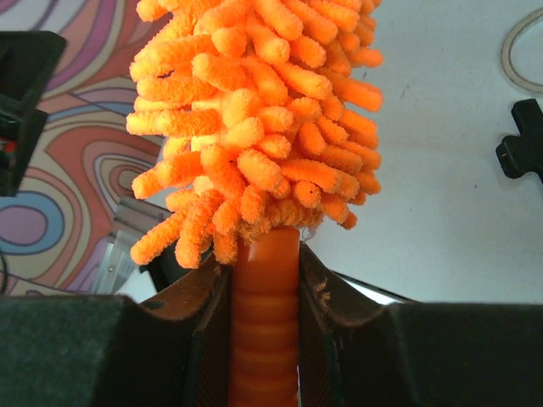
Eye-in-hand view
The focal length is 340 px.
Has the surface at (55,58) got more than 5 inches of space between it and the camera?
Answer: Yes
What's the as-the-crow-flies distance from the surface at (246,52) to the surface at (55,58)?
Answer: 7.2 inches
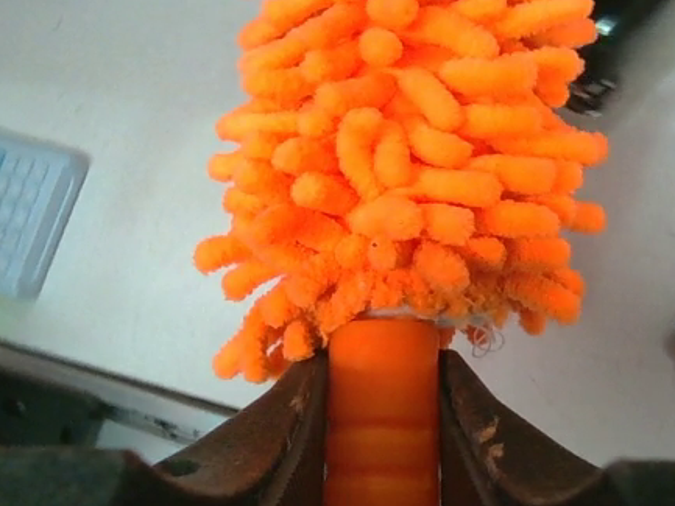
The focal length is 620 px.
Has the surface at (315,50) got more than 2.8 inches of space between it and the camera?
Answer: Yes
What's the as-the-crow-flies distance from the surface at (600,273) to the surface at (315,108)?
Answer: 6.6 inches
